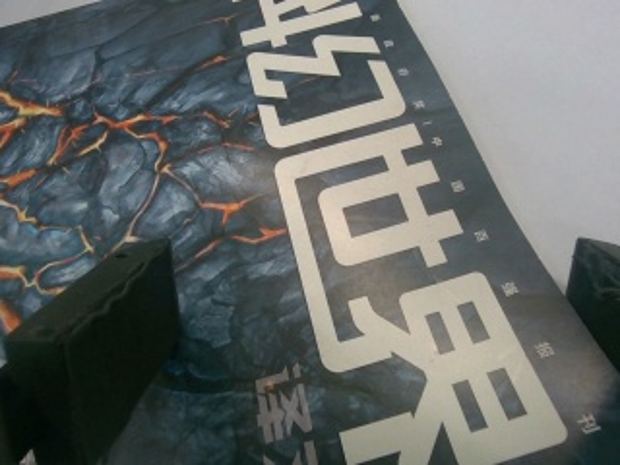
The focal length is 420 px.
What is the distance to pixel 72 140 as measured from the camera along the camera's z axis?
0.13 meters

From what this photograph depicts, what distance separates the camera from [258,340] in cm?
9.3

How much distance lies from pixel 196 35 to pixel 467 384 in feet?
0.44

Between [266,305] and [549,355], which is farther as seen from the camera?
[266,305]

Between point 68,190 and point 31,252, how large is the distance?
1.9 centimetres

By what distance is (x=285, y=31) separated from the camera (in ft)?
0.45

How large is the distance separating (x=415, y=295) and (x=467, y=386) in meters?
0.02

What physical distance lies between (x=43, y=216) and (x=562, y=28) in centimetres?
17.4

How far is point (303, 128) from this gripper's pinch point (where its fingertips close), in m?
0.04

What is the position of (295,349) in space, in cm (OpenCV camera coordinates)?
(-0.3, 2.5, 9.1)

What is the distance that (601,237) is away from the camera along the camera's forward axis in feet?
0.35

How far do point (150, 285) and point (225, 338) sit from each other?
0.069ft

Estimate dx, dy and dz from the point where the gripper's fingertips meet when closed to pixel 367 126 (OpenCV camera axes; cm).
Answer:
(0.1, -3.6, 0.4)

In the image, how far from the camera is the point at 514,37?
14.1cm

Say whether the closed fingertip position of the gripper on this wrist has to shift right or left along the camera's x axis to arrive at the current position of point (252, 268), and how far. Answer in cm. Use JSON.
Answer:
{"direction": "left", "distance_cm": 2.8}

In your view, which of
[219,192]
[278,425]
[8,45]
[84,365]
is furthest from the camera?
[8,45]

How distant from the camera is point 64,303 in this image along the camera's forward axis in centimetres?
6.5

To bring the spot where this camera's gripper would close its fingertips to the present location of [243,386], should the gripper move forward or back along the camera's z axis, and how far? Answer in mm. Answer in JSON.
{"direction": "back", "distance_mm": 23}

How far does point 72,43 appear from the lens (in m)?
0.15

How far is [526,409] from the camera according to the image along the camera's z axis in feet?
0.23

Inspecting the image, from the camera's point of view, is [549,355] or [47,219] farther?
[47,219]

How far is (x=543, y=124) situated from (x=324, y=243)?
79mm

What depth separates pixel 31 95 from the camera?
0.459 ft

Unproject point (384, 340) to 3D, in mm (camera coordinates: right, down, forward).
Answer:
(16, 23, 89)

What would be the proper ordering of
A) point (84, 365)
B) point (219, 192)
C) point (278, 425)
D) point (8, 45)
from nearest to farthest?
point (84, 365)
point (278, 425)
point (219, 192)
point (8, 45)

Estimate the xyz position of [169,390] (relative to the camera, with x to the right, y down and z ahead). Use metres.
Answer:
(-0.026, 0.030, 0.081)

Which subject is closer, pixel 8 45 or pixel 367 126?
pixel 367 126
